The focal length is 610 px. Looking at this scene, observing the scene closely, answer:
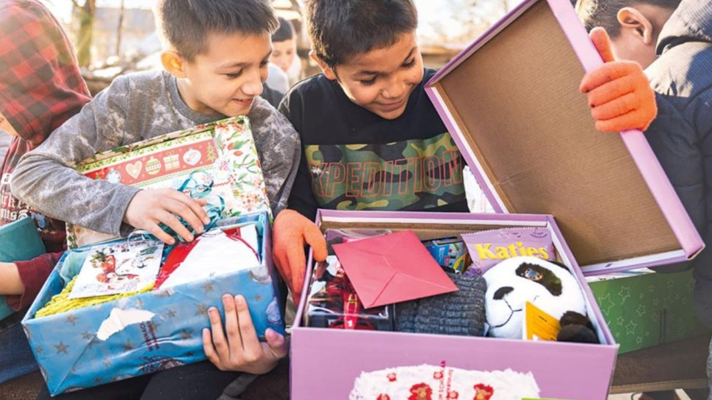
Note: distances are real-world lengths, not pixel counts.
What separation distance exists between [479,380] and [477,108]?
0.66 meters

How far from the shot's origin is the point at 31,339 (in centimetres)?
100

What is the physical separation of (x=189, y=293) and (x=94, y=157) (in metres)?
0.51

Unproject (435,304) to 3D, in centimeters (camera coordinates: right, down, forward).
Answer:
(13, 18, 104)

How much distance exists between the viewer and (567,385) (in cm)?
91

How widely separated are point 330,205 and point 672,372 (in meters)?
0.87

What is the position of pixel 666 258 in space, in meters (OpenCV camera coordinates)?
(0.52, 0.10, 1.06)

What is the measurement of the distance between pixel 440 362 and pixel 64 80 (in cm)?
121

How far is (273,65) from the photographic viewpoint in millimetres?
3085

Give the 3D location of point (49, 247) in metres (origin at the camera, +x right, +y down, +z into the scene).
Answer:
(-0.77, 0.12, 1.51)

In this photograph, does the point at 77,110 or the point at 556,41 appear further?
the point at 77,110

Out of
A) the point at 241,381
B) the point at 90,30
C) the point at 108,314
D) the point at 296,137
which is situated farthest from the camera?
the point at 90,30

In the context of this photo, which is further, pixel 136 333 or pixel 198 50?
pixel 198 50

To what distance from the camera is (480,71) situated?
130 cm

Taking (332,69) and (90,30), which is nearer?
(332,69)

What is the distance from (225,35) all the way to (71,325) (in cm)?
70

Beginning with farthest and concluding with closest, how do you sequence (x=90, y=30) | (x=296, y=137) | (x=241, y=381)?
(x=90, y=30)
(x=296, y=137)
(x=241, y=381)

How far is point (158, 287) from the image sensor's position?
104 cm

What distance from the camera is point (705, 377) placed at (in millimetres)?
1418

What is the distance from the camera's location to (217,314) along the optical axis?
1.04 meters

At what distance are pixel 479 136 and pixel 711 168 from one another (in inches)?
18.0

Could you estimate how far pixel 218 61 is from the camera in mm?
1361

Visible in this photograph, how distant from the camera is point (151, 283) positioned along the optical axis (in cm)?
105
